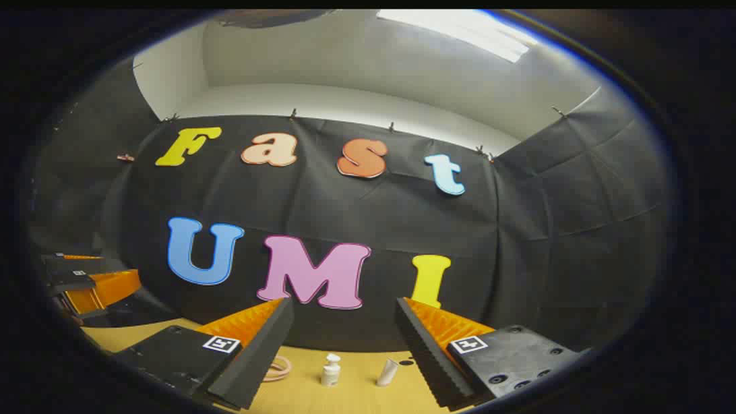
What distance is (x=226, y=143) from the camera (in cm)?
73.2

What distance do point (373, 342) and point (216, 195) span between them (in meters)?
0.923

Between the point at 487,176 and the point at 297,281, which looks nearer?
the point at 297,281

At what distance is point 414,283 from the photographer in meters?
0.713

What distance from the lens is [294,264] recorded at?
63.6 cm

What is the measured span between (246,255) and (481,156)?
1343 mm

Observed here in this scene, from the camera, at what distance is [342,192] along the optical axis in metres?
0.780

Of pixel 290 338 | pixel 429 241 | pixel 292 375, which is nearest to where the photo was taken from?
pixel 292 375

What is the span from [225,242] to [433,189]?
88.8cm

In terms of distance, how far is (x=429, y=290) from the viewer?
0.714 meters

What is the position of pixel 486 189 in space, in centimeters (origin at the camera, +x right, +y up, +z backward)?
(64.9, 12.8, -95.2)

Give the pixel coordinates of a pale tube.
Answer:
(387,372)

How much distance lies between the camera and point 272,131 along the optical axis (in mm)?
827

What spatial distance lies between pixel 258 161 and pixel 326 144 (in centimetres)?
31.1

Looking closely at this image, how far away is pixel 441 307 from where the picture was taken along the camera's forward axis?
706 mm

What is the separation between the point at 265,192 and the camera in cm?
71.2

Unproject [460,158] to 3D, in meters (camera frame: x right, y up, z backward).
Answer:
(0.506, 0.311, -0.994)

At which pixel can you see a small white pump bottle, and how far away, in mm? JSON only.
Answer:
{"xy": [330, 369], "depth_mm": 351}
